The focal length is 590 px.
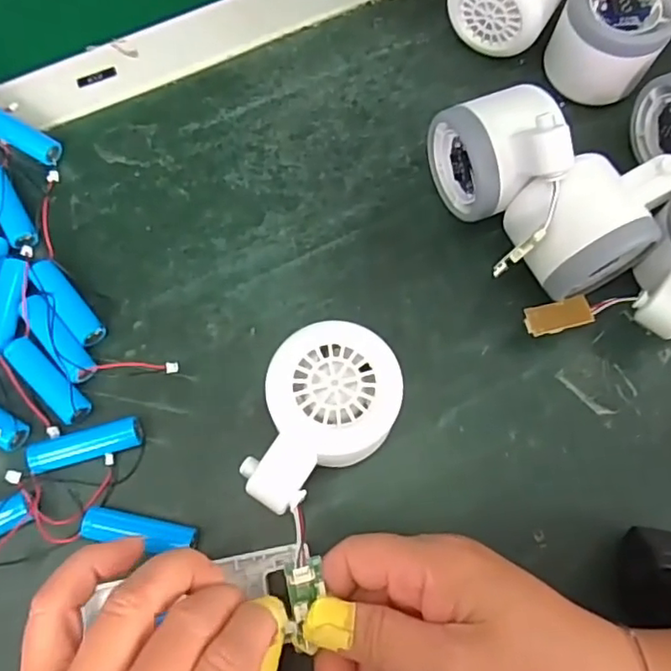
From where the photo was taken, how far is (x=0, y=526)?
263 mm

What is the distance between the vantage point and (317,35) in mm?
371

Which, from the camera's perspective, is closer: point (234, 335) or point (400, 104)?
point (234, 335)

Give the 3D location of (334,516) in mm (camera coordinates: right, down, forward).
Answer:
(0, 86, 283)

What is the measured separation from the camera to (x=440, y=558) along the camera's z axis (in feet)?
0.745

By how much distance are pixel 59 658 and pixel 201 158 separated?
25.5cm

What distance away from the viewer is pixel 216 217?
33.3 centimetres

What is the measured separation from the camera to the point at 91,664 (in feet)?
0.633

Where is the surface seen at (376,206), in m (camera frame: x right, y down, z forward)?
(0.023, -0.074, 0.337)

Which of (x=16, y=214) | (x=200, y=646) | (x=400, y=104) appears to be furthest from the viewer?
(x=400, y=104)

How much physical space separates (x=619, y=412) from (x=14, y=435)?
29.6cm

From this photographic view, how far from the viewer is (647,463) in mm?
293

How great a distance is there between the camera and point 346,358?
0.257 metres

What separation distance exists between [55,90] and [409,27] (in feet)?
0.720

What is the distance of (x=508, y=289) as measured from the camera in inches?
12.70

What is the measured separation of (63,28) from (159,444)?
478mm

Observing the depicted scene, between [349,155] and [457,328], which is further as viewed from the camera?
[349,155]

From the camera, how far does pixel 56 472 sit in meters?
0.285

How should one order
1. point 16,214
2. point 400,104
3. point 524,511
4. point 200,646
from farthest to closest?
point 400,104, point 16,214, point 524,511, point 200,646

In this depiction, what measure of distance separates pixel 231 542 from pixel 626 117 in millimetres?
322

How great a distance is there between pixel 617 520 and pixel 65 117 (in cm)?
36.7

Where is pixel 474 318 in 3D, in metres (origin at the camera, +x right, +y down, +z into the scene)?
(0.074, -0.009, 0.317)

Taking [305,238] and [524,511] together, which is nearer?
[524,511]
